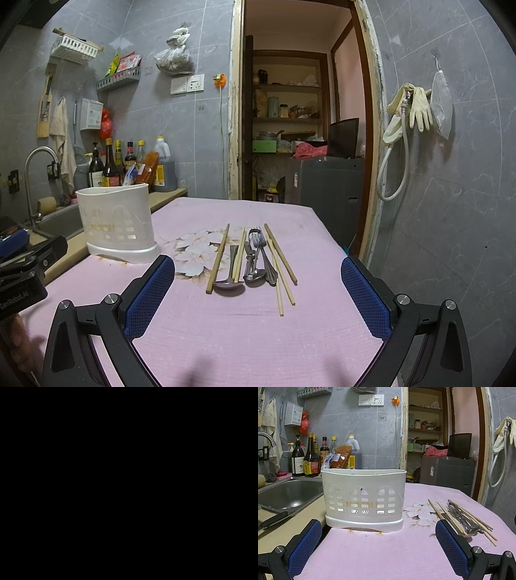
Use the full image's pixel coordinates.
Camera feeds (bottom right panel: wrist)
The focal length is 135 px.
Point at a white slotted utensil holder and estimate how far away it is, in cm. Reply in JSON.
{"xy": [364, 497], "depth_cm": 26.6}
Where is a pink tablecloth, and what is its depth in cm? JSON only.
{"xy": [376, 564], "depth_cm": 18.7}
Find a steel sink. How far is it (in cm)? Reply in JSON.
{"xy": [286, 492], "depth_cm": 63.0}
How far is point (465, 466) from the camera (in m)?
1.186
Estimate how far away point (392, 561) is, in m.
0.193
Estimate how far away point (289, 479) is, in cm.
67.3
